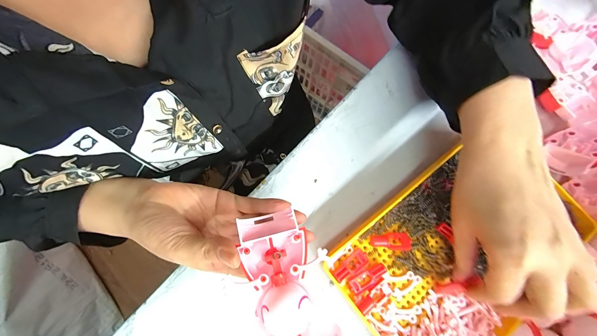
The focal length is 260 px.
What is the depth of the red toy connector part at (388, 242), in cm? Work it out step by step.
Edge pixels: (369, 241), (411, 241)
Real size ≈ 4.2 cm
Size in the image = 411 − 369 = 42 px
Depth = focal length × real size / size in the image = 260 × 4.2 / 42 = 26.0 cm
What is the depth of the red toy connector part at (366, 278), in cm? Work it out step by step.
Edge pixels: (350, 290), (386, 268)
Real size ≈ 4.0 cm
Size in the image = √((386 − 350)² + (290 − 268)²) = 42 px
Depth = focal length × real size / size in the image = 260 × 4.0 / 42 = 24.8 cm
